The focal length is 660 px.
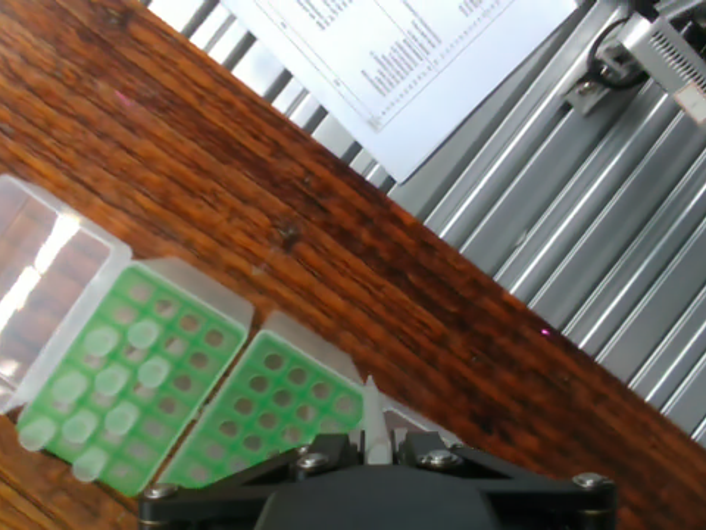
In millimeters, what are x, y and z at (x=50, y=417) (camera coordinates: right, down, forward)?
(-180, 91, 411)

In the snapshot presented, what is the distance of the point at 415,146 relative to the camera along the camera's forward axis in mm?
555

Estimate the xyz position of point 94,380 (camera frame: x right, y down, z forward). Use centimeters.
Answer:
(-15.4, 6.9, 40.9)

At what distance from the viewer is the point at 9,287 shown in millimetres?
526

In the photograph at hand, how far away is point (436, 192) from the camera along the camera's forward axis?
1.841 ft

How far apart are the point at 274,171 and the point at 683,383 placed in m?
0.409

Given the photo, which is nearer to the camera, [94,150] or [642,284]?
[94,150]

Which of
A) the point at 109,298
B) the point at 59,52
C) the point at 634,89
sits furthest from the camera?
the point at 634,89

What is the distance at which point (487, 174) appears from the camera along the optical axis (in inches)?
22.18

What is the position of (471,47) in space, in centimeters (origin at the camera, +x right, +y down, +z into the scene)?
(9.9, -18.2, 55.2)

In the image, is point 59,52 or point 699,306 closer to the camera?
point 59,52

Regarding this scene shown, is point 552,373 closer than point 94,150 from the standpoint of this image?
No

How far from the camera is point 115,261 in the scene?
0.438m

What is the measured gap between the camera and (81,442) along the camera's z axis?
1.346 feet

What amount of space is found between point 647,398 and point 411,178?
0.955 feet

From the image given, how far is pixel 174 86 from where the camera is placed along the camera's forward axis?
538 mm

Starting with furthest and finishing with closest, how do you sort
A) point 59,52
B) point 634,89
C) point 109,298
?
point 634,89 > point 59,52 > point 109,298

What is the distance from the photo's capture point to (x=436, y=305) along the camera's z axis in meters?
0.566

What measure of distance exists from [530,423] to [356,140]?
288mm

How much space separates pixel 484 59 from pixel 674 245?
23.6cm

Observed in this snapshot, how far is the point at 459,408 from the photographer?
22.61 inches

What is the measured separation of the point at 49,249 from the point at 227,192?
5.56 inches

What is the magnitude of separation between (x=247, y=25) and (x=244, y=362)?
279 millimetres
